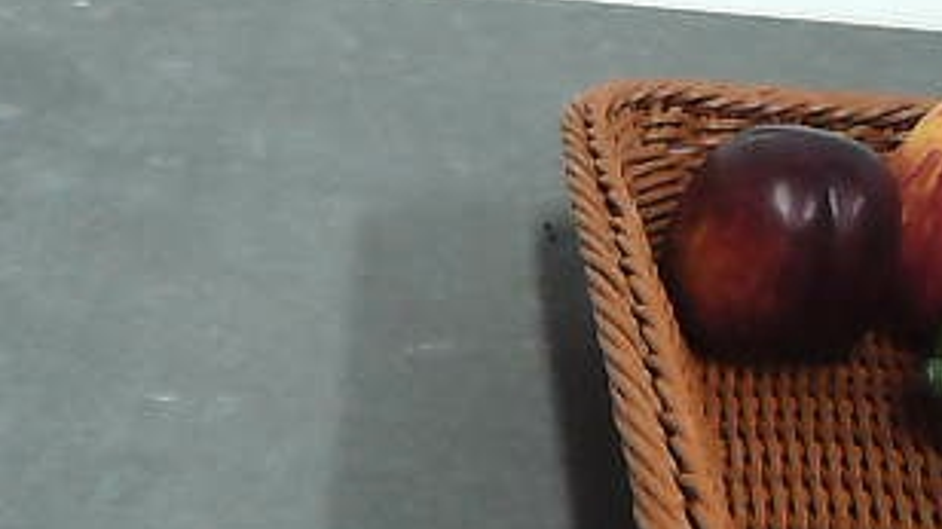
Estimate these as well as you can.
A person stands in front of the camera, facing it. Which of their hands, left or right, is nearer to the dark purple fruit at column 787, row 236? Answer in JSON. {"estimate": "left"}
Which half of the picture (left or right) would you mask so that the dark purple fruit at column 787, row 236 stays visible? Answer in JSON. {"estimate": "left"}
